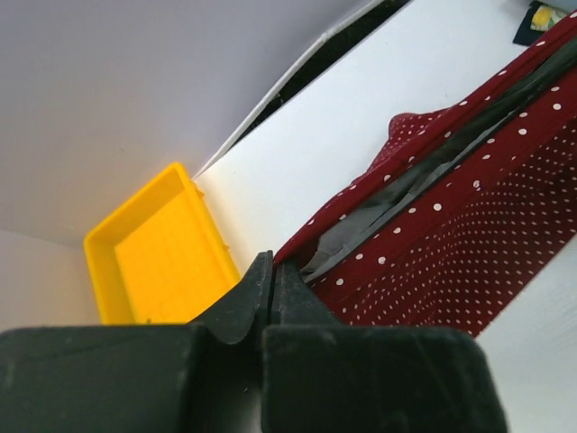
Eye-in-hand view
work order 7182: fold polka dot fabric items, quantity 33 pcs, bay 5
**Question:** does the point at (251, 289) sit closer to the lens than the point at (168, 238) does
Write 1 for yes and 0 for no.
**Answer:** 1

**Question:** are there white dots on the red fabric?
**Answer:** yes, there are

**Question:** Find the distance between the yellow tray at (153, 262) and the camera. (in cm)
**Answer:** 66.3

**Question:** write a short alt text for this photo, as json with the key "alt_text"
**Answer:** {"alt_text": "a black gripper at a dark red polka dot fabric on a white surface, with a yellow container to the left"}

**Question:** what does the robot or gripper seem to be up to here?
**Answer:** handling a piece of fabric

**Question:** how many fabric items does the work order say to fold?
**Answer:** the work order says to fold 33 pcs.

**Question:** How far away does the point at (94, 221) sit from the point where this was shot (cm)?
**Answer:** 67.8

